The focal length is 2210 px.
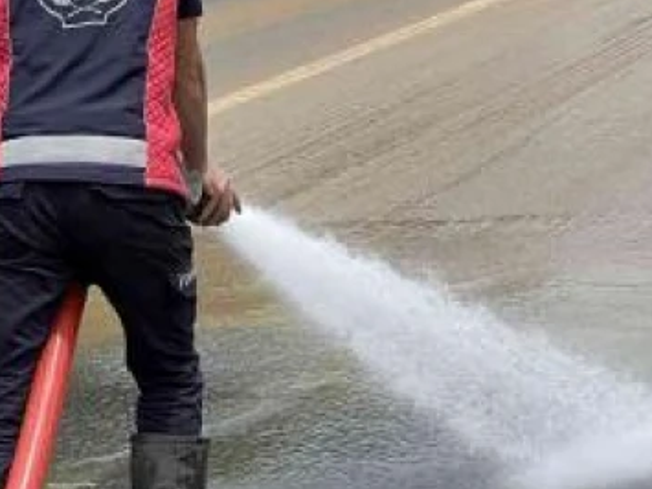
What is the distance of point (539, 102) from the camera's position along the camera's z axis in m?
9.89

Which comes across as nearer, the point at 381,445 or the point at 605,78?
the point at 381,445

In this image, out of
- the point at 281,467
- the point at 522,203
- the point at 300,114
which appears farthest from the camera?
the point at 300,114

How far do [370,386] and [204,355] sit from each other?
0.59 metres

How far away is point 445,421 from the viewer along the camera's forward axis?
5.33 m

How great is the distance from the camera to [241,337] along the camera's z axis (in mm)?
6270

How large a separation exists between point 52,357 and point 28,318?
0.28ft

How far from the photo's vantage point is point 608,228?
737 cm

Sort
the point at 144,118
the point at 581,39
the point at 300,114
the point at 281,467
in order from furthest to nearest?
the point at 581,39 → the point at 300,114 → the point at 281,467 → the point at 144,118

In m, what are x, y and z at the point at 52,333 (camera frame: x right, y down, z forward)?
(-0.48, 0.16, 3.90)

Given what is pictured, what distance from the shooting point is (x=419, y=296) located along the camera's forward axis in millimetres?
6575

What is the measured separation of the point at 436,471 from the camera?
496cm

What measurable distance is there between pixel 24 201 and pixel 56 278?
156mm

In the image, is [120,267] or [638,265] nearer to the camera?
[120,267]

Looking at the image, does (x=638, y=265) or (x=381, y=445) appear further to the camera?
(x=638, y=265)

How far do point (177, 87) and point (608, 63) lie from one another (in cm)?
721

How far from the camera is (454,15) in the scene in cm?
1303

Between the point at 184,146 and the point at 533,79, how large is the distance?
264 inches

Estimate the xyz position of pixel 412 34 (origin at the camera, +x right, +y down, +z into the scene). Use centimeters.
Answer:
(48, -118, 1233)

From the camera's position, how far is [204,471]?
13.3 feet

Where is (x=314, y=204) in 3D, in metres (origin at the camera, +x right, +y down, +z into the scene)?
(-0.04, -0.14, 7.93)

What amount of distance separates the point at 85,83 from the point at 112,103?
0.06 m

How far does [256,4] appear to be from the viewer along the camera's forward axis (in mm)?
14242
